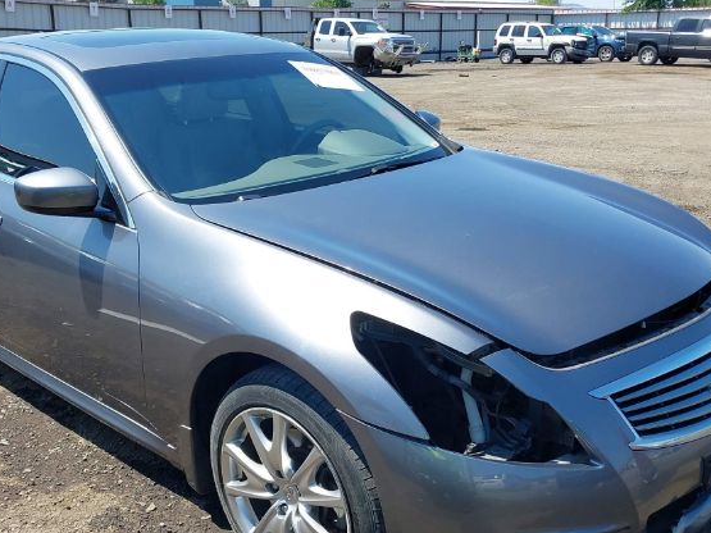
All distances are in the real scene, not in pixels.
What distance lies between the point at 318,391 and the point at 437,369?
14.9 inches

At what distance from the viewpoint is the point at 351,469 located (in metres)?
2.48

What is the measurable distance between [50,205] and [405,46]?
30.0 meters

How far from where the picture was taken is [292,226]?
2.92 m

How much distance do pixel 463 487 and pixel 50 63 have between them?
8.59ft

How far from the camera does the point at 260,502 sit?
9.63ft

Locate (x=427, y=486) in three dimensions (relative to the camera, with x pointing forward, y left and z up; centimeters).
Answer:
(233, -19, -59)

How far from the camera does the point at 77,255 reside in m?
3.28

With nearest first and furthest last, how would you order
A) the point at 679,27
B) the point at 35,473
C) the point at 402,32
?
the point at 35,473 → the point at 679,27 → the point at 402,32

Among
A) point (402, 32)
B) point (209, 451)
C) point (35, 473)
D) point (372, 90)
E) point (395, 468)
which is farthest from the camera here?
point (402, 32)

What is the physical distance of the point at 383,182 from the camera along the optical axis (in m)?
3.44

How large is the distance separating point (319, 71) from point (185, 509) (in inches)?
86.7

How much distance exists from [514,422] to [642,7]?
232 feet

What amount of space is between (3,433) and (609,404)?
9.53 ft

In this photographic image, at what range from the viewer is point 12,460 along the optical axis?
3764 mm

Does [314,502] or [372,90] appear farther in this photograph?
[372,90]

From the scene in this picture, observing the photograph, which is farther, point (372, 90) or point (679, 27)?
point (679, 27)

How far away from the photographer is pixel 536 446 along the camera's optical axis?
91.3 inches

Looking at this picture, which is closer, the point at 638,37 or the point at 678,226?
the point at 678,226

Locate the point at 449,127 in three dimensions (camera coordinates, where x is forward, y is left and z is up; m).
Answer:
(15.26, -1.62, 2.41)

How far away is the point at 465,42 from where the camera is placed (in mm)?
46490

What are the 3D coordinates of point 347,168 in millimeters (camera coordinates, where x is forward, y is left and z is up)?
(3589, 33, 403)

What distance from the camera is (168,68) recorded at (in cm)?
378
